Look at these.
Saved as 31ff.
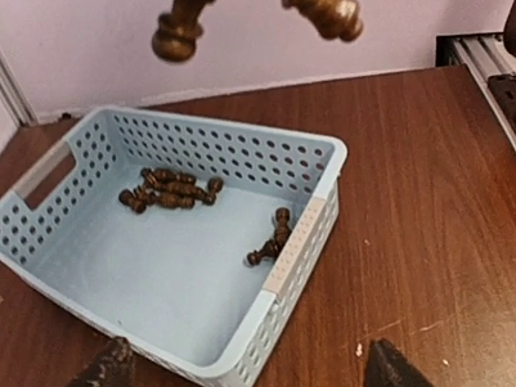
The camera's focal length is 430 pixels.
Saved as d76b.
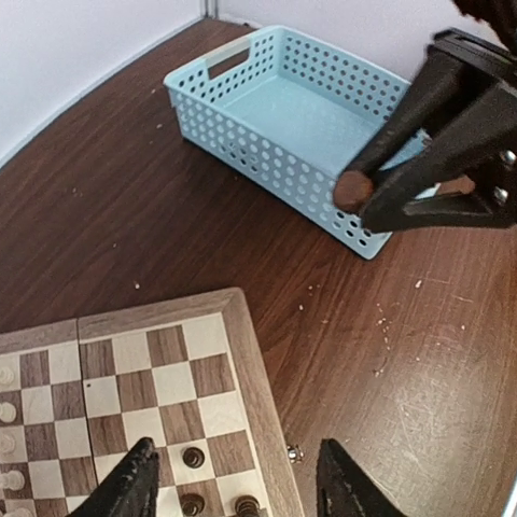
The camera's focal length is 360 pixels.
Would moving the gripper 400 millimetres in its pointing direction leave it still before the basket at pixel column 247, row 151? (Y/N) N
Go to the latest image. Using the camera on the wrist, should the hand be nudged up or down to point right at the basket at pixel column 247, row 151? up
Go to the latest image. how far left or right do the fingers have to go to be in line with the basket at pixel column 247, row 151 right 8 millimetres
